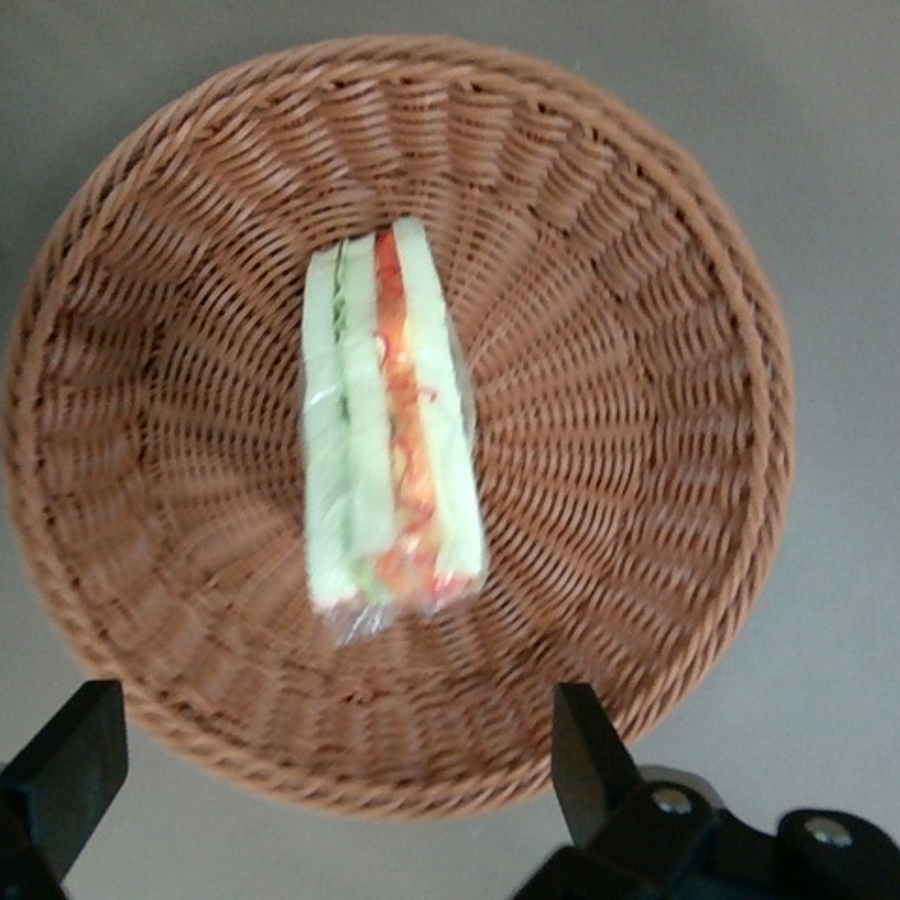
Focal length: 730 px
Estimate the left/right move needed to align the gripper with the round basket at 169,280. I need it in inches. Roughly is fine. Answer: 3 in left.
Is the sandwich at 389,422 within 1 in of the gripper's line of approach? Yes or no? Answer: no
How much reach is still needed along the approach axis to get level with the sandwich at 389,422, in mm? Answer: Roughly 67 mm.
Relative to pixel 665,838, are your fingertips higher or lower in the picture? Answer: The fingertips are higher in the picture.
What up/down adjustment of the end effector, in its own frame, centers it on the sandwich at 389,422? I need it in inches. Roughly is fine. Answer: Go 2 in up.
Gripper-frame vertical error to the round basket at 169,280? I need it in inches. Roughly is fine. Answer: Move the gripper 4 in up.
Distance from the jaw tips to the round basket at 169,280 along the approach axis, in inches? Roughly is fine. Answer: 6 in or so.
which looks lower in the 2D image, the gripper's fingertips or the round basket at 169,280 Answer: The gripper's fingertips are lower in the 2D image.
